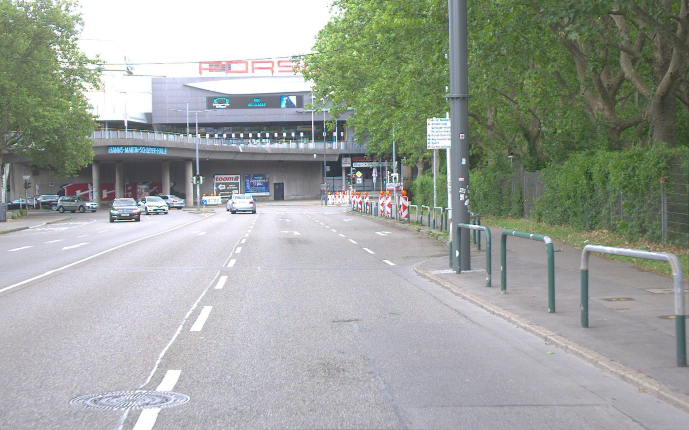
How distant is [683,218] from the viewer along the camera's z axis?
28766 mm

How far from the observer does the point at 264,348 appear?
12227 mm

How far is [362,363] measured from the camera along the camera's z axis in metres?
11.2

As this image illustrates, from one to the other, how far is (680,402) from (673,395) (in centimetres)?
26

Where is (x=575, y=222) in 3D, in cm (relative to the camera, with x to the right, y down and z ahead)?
(788, 41, 4152)

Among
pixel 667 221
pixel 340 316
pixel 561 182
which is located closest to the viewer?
pixel 340 316

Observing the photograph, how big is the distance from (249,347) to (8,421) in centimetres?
419

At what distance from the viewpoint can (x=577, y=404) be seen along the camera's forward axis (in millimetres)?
8931

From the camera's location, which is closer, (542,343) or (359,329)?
(542,343)

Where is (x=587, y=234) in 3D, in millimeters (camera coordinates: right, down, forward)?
(7024, 677, 35269)

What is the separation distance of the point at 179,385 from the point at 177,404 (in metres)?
0.91

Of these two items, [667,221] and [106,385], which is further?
[667,221]

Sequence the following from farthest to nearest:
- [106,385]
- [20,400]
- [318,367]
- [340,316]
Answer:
[340,316] → [318,367] → [106,385] → [20,400]

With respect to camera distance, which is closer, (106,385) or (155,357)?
(106,385)

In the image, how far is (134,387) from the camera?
31.8 ft

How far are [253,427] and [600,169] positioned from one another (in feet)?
91.6

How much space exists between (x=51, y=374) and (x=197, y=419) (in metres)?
2.63

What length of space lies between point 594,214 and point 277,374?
27.1 meters

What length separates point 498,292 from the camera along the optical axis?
718 inches

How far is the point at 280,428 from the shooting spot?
8.14 metres

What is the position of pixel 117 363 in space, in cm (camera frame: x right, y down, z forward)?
(-203, 137, 1108)

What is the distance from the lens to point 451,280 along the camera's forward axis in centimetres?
2071

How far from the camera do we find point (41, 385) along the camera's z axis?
32.3 ft
